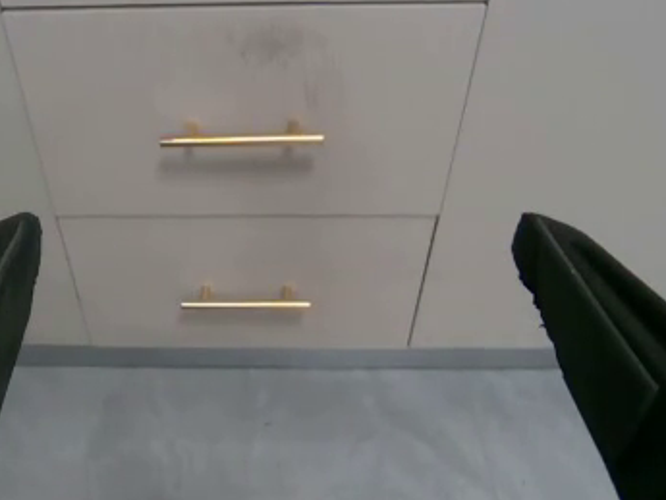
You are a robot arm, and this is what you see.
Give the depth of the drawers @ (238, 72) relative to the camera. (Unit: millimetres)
About 568mm from the camera.
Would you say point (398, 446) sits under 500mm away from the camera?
no
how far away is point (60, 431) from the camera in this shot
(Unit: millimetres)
Point (60, 431) sits about 760mm away.
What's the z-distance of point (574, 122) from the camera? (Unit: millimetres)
Maybe 649mm.
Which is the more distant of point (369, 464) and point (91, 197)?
That would be point (369, 464).
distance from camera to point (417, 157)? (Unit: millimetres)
I'd estimate 659mm.
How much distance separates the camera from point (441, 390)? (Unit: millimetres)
It's roughly 885mm from the lens.
